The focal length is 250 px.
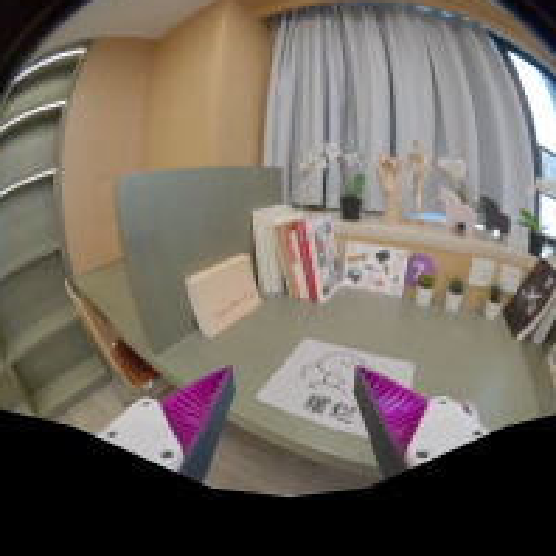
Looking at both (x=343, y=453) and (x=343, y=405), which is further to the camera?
(x=343, y=405)

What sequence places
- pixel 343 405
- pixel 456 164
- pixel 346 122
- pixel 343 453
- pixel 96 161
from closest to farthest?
pixel 343 453
pixel 343 405
pixel 456 164
pixel 346 122
pixel 96 161

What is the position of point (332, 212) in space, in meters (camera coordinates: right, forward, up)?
(0.238, 1.031, 0.289)

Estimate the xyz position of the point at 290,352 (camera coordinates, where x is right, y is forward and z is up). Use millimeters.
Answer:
(26, 514, -160)

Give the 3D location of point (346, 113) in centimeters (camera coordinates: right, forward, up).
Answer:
(33.2, 98.4, 81.6)

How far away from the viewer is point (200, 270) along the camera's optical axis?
0.584m

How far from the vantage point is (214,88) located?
858 mm

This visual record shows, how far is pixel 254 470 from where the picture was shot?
83.4cm

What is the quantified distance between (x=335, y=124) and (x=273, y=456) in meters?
1.543

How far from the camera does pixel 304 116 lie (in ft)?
3.190

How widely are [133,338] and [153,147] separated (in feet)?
4.137

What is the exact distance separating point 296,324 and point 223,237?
0.295 m

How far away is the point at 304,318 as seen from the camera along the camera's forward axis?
64.2 centimetres

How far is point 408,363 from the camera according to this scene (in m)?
0.440

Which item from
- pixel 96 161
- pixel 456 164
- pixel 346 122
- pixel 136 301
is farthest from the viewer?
pixel 96 161

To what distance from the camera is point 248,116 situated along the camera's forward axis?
1.051m

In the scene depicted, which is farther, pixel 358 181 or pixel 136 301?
pixel 358 181

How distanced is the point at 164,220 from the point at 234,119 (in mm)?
827

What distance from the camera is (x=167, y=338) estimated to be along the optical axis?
0.520m

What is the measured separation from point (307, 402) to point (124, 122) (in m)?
1.846

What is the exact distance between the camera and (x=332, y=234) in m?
0.785

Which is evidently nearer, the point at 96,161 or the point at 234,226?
the point at 234,226

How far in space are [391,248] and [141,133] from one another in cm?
170.4
